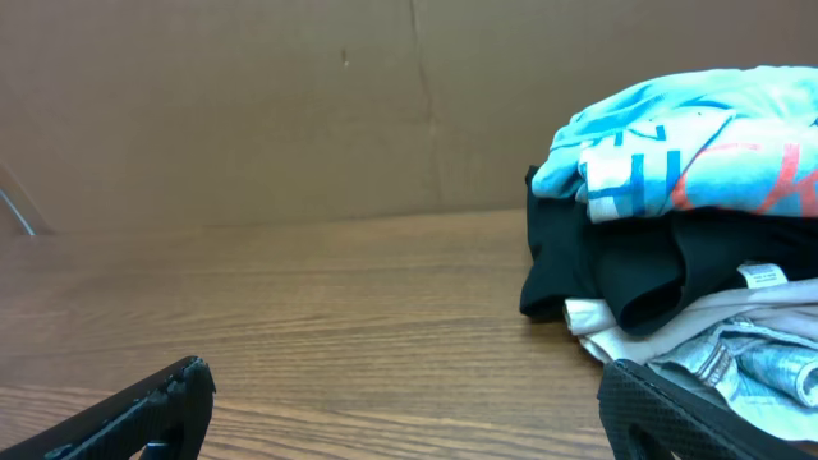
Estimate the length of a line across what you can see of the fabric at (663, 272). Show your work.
Actual size: about 8.2 cm
Endpoints: (653, 331), (674, 212)
Apparent size = sqrt((674 - 653)^2 + (331 - 212)^2) = 121 px
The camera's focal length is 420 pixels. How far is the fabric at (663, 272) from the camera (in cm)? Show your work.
Distance from the camera = focal length * actual size / apparent size = 420 * 8.2 / 121 = 28.5 cm
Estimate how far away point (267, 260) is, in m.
0.59
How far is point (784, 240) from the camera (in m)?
0.28
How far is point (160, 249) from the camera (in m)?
0.69
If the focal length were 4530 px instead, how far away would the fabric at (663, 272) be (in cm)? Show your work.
Distance from the camera = focal length * actual size / apparent size = 4530 * 8.2 / 121 = 307.0 cm
